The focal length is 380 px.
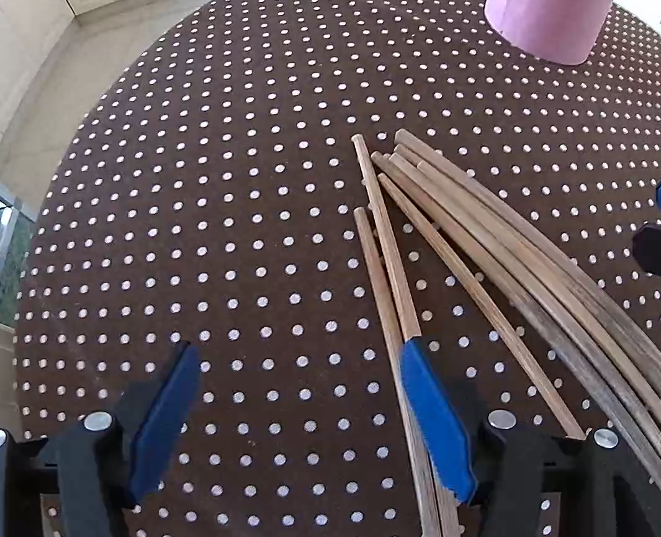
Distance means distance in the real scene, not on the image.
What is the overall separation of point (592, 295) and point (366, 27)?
190 mm

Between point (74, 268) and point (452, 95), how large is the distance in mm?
205

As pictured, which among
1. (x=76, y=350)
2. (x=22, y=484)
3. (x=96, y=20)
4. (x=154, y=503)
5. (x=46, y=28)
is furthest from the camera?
(x=96, y=20)

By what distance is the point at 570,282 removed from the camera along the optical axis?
0.13m

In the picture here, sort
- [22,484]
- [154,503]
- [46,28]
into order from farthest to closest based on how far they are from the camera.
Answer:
[46,28]
[154,503]
[22,484]

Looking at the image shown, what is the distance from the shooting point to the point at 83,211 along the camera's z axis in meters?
0.16

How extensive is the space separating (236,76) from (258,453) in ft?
0.60

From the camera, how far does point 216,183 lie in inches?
6.39

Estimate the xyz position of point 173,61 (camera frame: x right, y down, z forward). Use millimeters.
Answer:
(-95, -127, 197)

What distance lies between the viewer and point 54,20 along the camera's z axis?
1189 millimetres

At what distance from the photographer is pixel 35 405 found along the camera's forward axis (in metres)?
0.13

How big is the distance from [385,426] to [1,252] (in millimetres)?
819

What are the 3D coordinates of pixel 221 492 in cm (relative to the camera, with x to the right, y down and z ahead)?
(-3.7, 8.1, 11.7)

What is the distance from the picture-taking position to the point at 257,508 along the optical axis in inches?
4.50

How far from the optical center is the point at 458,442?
7.6 centimetres

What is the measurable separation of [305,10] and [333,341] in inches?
8.12

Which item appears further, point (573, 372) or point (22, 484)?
point (573, 372)

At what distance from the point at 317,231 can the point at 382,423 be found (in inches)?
3.05

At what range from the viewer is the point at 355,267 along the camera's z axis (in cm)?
14.6

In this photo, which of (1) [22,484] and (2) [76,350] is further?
(2) [76,350]

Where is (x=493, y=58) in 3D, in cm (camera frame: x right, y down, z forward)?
(9.8, -12.1, 18.7)

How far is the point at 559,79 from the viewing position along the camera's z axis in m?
0.18
